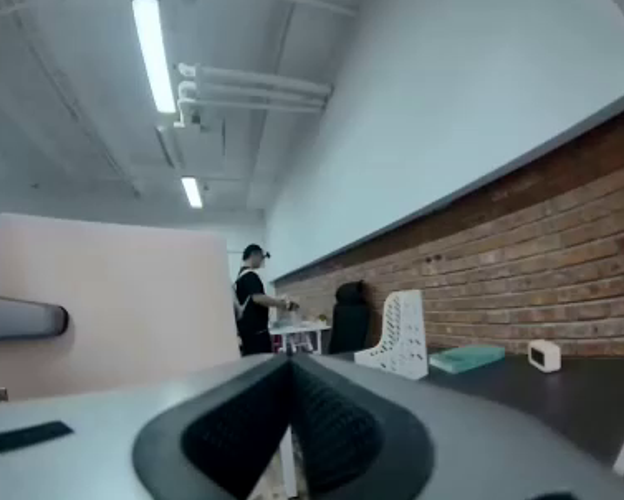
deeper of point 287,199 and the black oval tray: Not found
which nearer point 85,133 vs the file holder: The file holder
